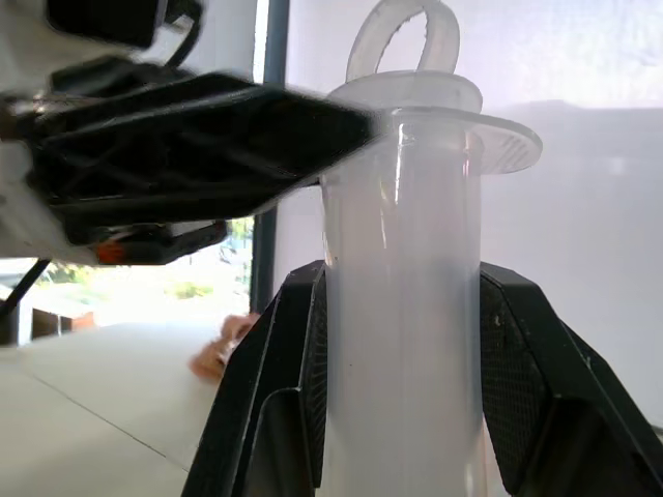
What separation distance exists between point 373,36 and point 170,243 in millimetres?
84

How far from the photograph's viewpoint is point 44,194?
0.096m

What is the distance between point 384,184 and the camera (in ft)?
0.265

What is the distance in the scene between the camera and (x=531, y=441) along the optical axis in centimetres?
6.2

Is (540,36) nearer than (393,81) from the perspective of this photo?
No

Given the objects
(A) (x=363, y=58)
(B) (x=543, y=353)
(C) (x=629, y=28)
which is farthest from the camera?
(C) (x=629, y=28)

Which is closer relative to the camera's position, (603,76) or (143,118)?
(143,118)

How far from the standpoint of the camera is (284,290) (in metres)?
0.082

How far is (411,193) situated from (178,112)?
46 millimetres

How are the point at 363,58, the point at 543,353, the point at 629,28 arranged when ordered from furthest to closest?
the point at 629,28 → the point at 363,58 → the point at 543,353

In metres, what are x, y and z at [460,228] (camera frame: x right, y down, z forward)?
(0.027, -0.004, 0.083)

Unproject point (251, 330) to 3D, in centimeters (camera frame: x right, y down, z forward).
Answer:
(-1.3, 1.4, 7.1)

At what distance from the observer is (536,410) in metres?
0.060

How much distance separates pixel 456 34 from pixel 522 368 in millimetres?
70

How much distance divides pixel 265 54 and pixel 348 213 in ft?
2.694

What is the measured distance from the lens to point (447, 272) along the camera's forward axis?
8.2cm

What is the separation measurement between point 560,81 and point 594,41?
66 mm

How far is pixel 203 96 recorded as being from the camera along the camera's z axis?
2.91 inches

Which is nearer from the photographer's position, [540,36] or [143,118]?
[143,118]

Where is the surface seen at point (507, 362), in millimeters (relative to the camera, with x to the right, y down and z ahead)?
(31, 20, 71)

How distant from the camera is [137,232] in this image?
4.75 inches

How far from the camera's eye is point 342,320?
8.5 centimetres

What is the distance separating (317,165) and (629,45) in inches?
28.39
